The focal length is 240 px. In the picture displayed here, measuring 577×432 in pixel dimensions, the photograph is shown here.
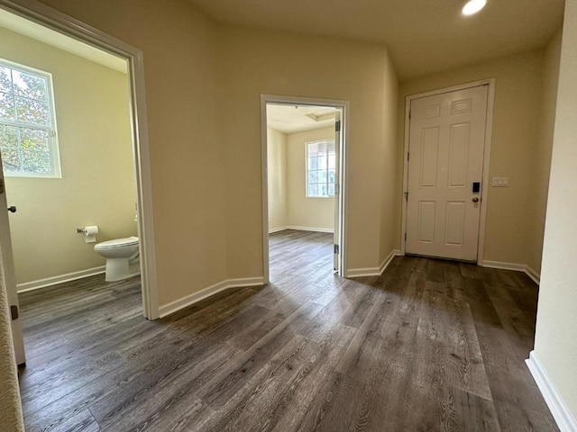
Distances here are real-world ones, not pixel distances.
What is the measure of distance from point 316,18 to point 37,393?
3.22 meters

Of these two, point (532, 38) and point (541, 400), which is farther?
point (532, 38)

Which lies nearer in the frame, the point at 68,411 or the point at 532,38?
the point at 68,411

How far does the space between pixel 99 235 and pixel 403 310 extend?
339 cm

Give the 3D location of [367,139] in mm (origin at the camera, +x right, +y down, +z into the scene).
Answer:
(860, -830, 2662)

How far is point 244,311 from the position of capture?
2010 millimetres

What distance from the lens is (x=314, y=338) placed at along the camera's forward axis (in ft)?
5.38

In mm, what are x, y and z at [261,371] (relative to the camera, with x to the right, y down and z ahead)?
(-152, 860, 1352)

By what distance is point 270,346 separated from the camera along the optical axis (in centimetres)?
156

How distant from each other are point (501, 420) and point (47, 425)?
6.42ft

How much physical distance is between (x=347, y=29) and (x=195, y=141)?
1.81 metres

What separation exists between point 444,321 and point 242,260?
1825mm

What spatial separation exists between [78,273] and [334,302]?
2868mm

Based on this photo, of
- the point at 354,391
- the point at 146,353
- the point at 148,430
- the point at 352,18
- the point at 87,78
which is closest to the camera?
the point at 148,430

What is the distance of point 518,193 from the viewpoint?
2.91 m

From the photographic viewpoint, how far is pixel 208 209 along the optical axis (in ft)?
7.50

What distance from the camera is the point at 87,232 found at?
2.79m

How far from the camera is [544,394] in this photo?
45.8 inches

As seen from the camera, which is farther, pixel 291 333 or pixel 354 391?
pixel 291 333

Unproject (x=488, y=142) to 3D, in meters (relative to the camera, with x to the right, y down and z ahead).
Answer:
(2.46, -0.90, 3.00)

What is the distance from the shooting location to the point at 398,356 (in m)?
1.46

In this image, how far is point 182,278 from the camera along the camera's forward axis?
2.10 m

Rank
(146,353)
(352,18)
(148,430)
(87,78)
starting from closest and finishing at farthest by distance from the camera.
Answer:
1. (148,430)
2. (146,353)
3. (352,18)
4. (87,78)
